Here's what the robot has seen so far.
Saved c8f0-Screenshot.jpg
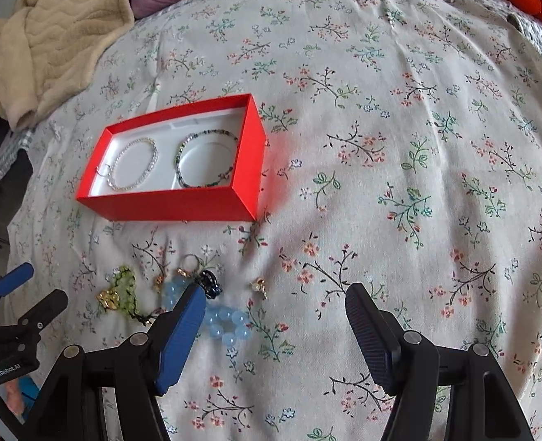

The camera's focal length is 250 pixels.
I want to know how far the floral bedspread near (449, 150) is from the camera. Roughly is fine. About 7 inches
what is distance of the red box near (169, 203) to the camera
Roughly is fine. About 7 inches
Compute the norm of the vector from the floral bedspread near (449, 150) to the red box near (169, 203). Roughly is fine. About 10 inches
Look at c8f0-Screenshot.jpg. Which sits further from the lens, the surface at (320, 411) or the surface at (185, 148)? The surface at (185, 148)
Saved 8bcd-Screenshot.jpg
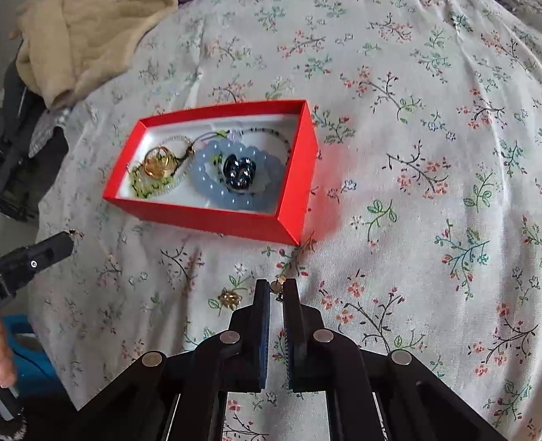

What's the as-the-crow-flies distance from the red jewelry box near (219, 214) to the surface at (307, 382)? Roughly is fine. About 5 inches
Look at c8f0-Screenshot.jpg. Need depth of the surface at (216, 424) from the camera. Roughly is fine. About 6 inches
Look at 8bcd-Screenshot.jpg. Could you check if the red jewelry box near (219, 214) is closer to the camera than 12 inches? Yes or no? Yes
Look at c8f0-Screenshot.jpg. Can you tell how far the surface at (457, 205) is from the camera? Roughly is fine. About 7 inches
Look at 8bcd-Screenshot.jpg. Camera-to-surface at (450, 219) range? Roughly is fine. About 6 inches
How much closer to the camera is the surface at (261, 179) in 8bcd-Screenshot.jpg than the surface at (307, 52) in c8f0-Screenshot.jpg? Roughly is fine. 3 inches
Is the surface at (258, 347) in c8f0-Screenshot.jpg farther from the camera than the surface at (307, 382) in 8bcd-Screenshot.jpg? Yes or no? Yes
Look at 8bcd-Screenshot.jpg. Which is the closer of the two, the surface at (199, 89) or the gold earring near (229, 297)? The gold earring near (229, 297)
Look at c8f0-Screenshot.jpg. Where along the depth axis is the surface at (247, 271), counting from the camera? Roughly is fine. About 8 inches
